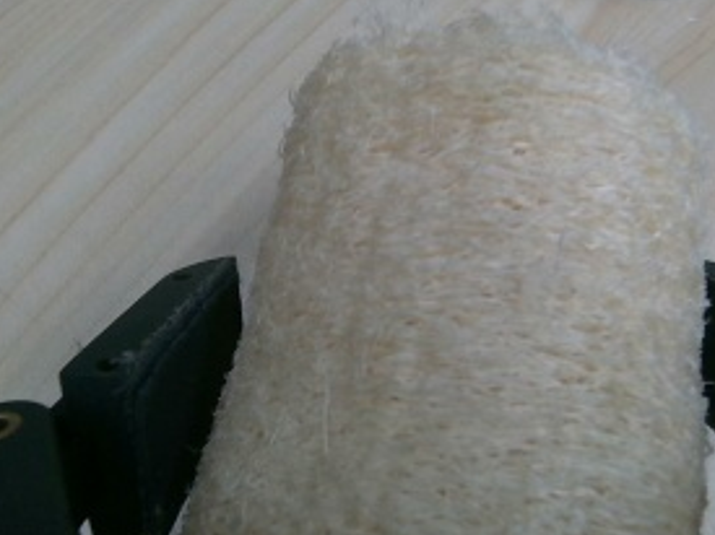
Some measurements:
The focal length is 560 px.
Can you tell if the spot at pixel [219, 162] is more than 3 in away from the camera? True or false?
True.
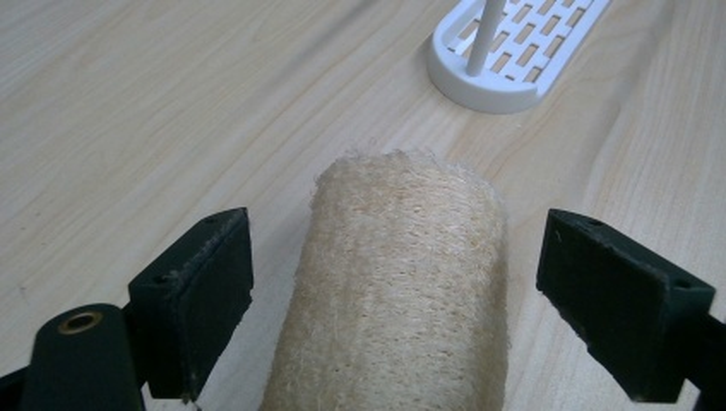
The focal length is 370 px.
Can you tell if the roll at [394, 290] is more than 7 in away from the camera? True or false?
False.
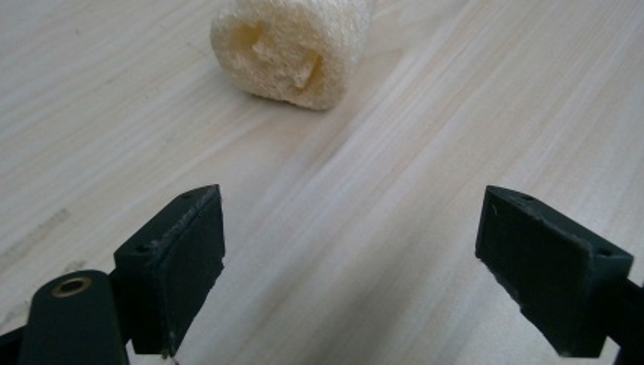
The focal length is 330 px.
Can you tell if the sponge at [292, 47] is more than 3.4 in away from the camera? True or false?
True.
